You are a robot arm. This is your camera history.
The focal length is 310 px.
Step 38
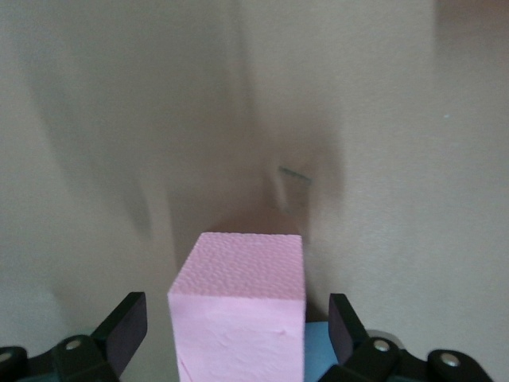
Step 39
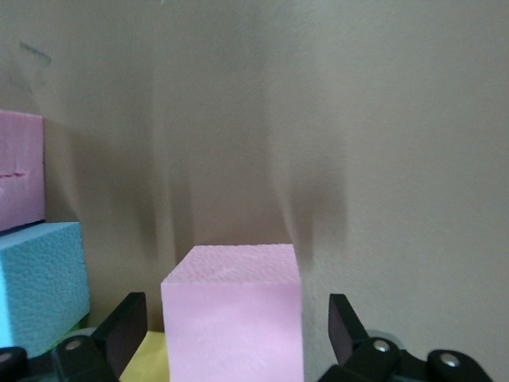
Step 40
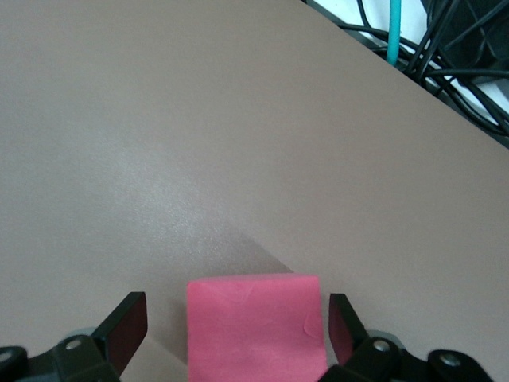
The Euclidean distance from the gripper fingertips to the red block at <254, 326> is 3.2 cm.
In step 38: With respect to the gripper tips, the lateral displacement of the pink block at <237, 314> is 0.3 cm right.
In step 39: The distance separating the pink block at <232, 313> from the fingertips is 3.5 cm.
